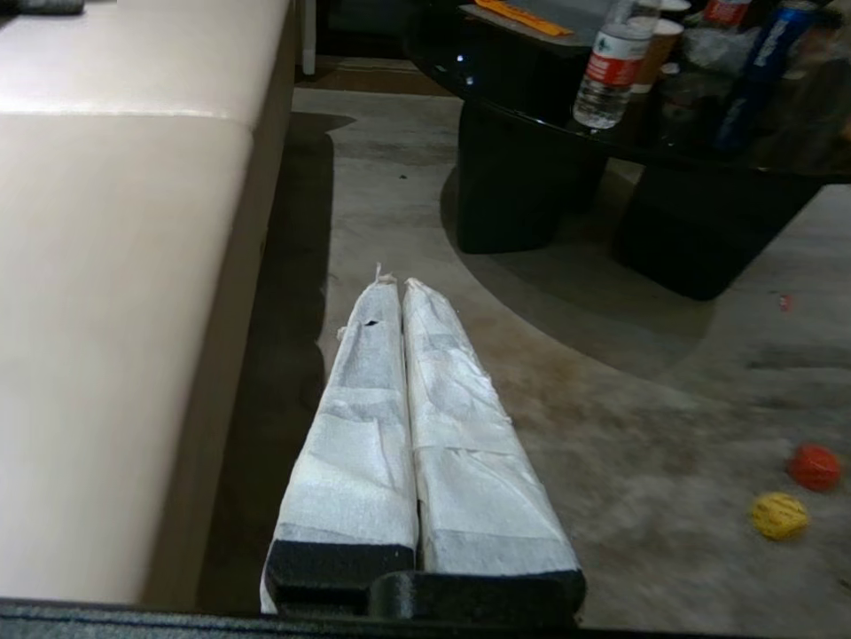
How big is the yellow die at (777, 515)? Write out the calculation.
Actual span ≈ 7.0 cm
Edges: (760, 533), (795, 498)
Span in the image = √((795 − 760)² + (533 − 498)²) = 49 px
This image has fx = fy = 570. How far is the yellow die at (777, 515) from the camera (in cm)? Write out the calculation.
Distance = focal length × actual span ÷ span in the image = 570 × 7.0 ÷ 49 = 81.4 cm
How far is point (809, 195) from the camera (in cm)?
99.1
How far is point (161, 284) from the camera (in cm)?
51.1
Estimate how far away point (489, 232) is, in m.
1.256
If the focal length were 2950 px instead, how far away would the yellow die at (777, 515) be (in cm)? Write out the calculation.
Distance = focal length × actual span ÷ span in the image = 2950 × 7.0 ÷ 49 = 421.4 cm
